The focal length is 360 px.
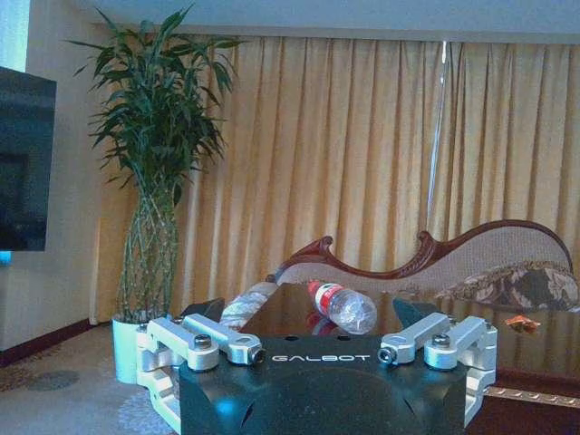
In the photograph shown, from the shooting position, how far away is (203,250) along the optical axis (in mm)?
2691

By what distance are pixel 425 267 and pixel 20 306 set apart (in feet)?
7.928

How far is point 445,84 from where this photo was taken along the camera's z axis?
2.541 meters

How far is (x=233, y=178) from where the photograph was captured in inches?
105.91

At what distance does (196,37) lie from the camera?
8.913 feet

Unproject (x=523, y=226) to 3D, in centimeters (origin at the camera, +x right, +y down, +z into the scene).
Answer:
(128.9, 1.9, 197.7)

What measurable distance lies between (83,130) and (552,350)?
2881 mm

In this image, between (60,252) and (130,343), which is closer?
(130,343)

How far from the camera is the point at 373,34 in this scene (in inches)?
99.00

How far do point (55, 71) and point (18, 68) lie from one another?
0.241 metres

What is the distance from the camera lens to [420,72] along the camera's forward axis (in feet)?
8.394

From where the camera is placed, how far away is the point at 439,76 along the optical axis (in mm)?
2545

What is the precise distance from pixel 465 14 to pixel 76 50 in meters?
2.538

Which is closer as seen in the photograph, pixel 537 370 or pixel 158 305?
pixel 537 370

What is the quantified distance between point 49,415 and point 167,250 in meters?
0.970

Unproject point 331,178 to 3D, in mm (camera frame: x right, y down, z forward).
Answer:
(284, -319, 2611)

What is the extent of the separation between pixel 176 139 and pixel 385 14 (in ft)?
4.997

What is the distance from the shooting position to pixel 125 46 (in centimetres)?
199.7

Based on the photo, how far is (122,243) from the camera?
9.054 feet

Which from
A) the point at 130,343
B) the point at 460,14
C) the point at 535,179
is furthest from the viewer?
the point at 535,179

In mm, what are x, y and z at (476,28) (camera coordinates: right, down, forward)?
(1212, -1282, 2332)

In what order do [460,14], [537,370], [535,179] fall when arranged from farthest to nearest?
[535,179] → [460,14] → [537,370]

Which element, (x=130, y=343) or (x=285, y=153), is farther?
(x=285, y=153)
